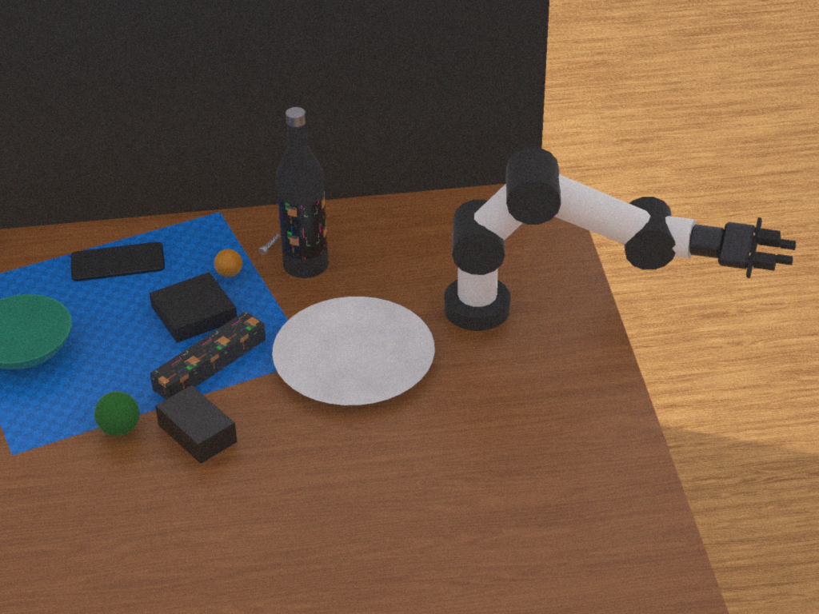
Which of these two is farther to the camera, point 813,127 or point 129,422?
point 813,127

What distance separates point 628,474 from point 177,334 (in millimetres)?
738

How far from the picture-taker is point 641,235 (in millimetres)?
2477

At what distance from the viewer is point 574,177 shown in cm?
425.7

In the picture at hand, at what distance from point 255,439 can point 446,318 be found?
39.2 cm

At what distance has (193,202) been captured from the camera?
3097mm

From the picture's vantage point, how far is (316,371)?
2.444 m

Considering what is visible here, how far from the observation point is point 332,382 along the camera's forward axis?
242.4 centimetres

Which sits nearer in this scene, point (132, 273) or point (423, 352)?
point (423, 352)

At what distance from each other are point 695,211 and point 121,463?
2.220 meters

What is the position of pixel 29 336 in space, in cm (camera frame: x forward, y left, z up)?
(251.4, 60.1, -4.6)

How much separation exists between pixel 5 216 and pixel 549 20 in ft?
7.545

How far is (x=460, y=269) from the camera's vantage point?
8.145 ft

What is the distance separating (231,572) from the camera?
2.148 m

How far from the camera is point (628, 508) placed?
222.7 cm

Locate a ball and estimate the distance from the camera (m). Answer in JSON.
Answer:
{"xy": [228, 263], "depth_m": 2.595}

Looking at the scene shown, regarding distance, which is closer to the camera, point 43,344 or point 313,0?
point 43,344

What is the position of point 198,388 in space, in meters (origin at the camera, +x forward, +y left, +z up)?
(2.424, 0.322, -0.124)

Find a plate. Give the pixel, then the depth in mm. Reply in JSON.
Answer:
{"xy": [353, 350], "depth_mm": 2479}
